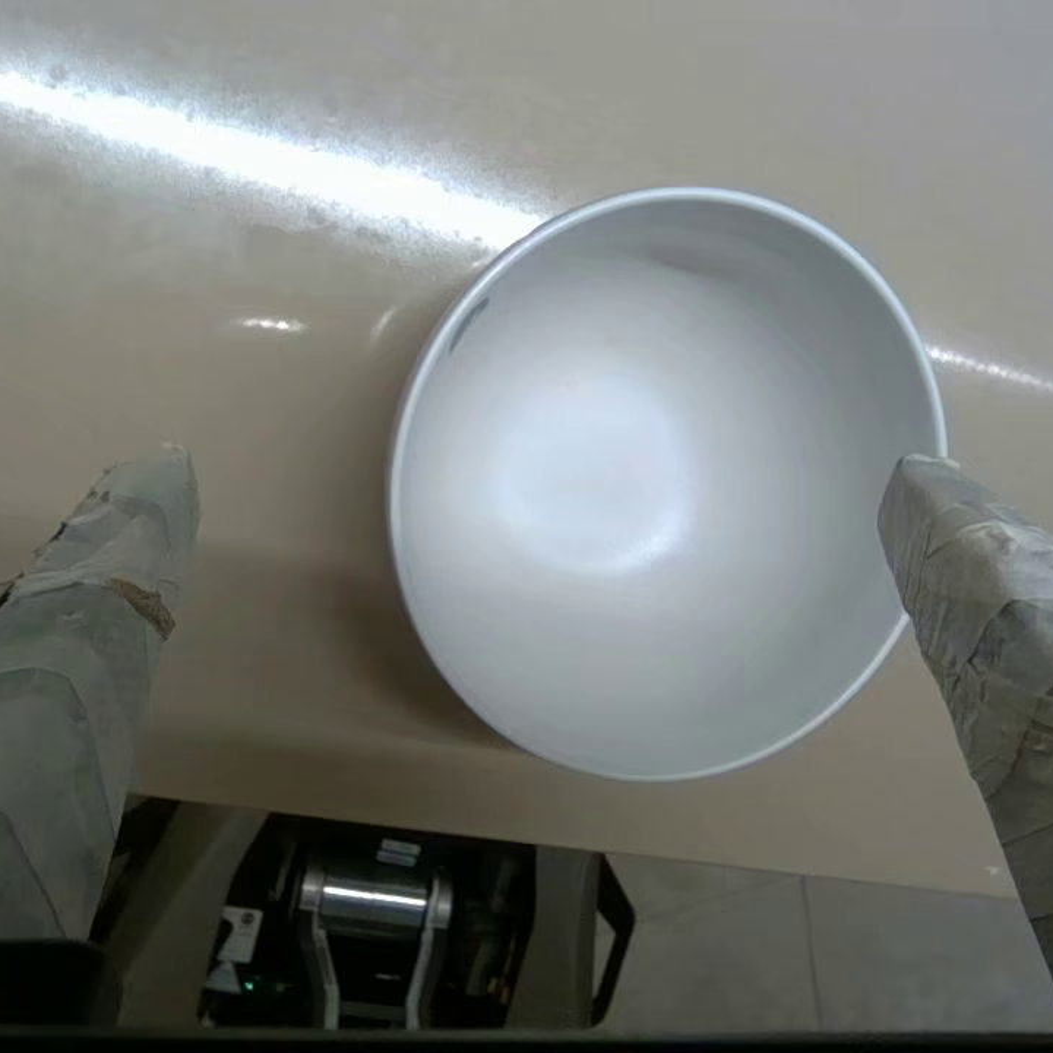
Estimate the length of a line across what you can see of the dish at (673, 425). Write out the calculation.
Physical size: about 10.9 cm
Endpoints: (591, 774), (729, 191)
Apparent size = sqrt((729 - 591)^2 + (774 - 191)^2) = 599 px
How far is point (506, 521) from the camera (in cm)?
22.0
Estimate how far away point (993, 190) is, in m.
0.247
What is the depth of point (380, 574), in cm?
23.2
